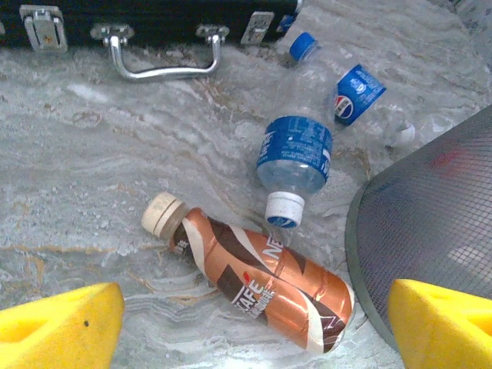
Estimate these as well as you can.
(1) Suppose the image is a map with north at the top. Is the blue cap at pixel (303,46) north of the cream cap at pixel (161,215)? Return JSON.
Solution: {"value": "yes"}
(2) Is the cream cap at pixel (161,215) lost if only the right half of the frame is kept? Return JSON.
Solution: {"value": "yes"}
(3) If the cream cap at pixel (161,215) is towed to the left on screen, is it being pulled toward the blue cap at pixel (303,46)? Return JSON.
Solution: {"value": "no"}
